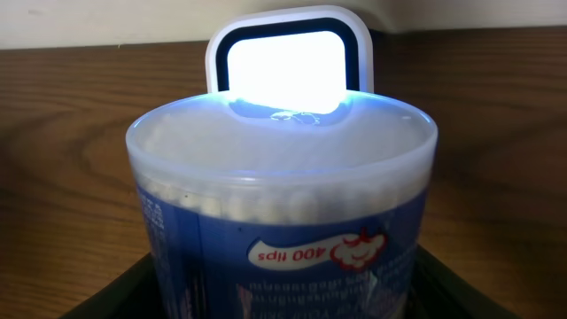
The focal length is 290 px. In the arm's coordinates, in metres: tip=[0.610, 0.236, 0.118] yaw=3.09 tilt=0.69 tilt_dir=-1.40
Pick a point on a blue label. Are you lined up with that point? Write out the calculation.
Blue label: at (243, 270)
Where the gripper would land, going straight down: (280, 263)
Offset right in the image ≈ 0.001 m
Offset up in the image ≈ 0.004 m
Image right, in the arm's axes = (cos(yaw), sin(yaw)) = (cos(3.09), sin(3.09)) = (-0.999, 0.052)
Image up, in the arm's axes = (-sin(yaw), cos(yaw)) = (-0.052, -0.999)
Move = offset right · image right + offset up · image up = 0.001 · (-0.999, 0.052) + 0.004 · (-0.052, -0.999) = (-0.001, -0.004) m
New position = tip + move = (0.610, 0.236) + (-0.001, -0.004) = (0.609, 0.232) m
Length of the move = √((-0.001)² + (-0.004)²) = 0.004 m
Lined up (within 0.02 m)? 0.004 < 0.02, so yes
